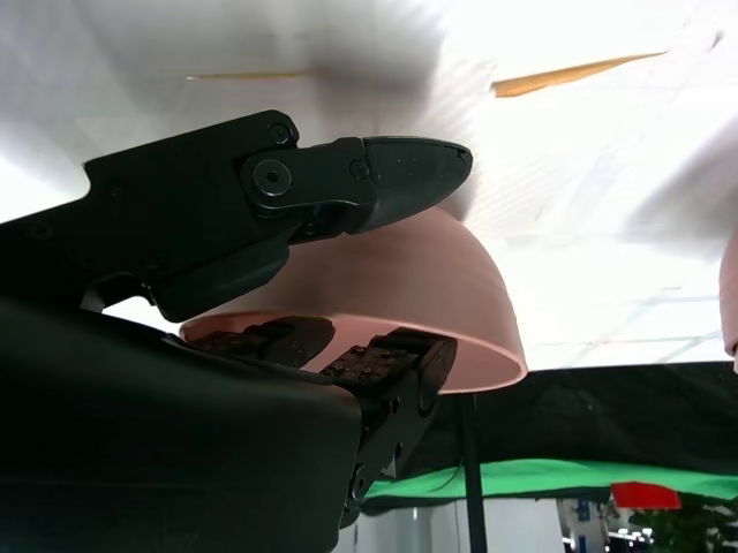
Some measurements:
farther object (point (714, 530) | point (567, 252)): Point (714, 530)
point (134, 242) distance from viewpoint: 7.2cm
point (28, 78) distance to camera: 12.6cm
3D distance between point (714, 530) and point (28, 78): 366.3cm
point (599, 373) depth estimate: 78.8cm
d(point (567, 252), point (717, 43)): 13.3cm
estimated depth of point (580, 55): 13.4cm
